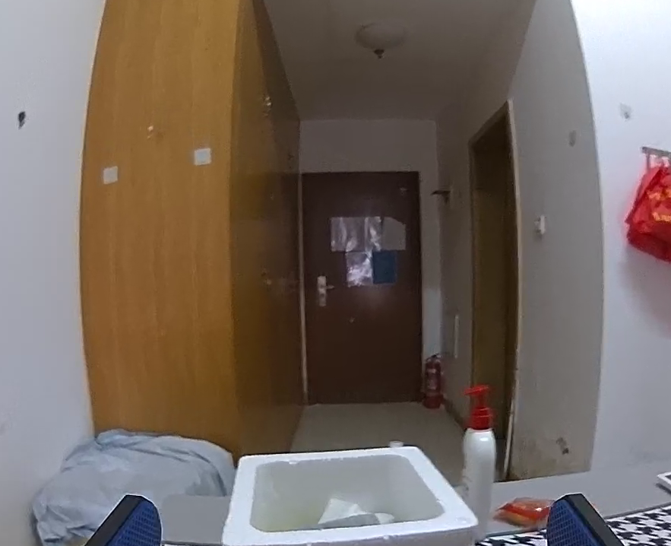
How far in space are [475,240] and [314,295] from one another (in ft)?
5.25

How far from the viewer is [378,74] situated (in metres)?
3.19

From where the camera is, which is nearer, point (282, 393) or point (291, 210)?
point (282, 393)

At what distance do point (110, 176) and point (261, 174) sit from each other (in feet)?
2.52

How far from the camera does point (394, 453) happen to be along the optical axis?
42.7cm

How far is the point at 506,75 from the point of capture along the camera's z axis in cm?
227.1

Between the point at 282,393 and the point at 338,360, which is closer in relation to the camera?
the point at 282,393

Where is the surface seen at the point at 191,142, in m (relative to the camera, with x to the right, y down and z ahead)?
(-0.499, -0.472, 1.555)

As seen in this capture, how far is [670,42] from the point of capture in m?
1.43

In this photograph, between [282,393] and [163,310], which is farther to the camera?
[282,393]

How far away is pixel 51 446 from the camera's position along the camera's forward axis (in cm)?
123.1

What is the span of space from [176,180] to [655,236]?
5.385 ft

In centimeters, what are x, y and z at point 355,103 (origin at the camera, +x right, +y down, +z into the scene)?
(15.4, -143.7, 377.5)

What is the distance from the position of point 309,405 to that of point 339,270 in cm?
121.4

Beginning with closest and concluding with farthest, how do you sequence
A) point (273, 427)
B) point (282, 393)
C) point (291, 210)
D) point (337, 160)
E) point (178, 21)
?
point (178, 21) → point (273, 427) → point (282, 393) → point (291, 210) → point (337, 160)

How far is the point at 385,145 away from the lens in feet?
13.51

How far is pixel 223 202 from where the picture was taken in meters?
1.55

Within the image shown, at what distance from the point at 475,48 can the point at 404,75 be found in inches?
25.66

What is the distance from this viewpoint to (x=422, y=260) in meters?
4.07

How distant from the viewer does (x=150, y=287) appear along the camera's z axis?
154.4 centimetres

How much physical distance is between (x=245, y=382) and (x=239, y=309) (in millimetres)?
277

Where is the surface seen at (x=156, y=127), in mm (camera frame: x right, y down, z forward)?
(-638, -548, 1559)

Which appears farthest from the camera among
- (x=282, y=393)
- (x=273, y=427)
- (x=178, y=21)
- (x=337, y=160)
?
(x=337, y=160)
